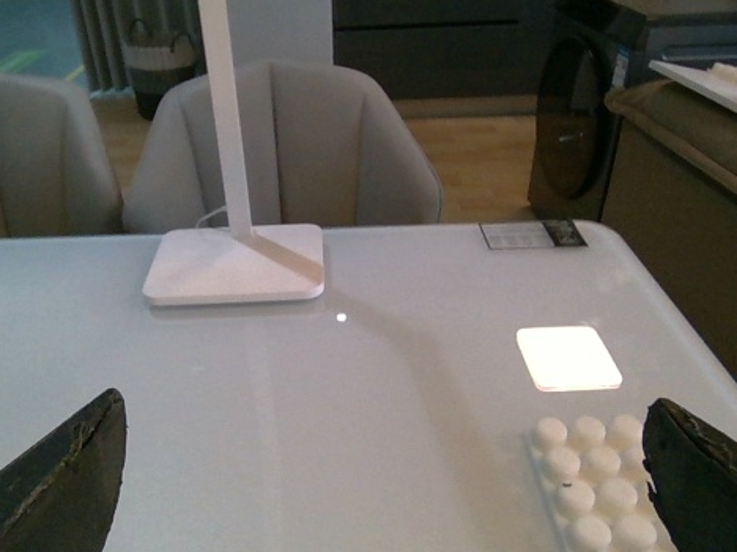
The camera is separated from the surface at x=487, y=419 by 60.1 cm.
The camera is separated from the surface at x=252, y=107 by 104.5 cm.
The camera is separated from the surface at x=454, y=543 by 48.7 cm.
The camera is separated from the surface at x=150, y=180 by 94.2 cm.
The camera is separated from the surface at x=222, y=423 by 58.7 cm.
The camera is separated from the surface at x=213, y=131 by 98.6 cm.
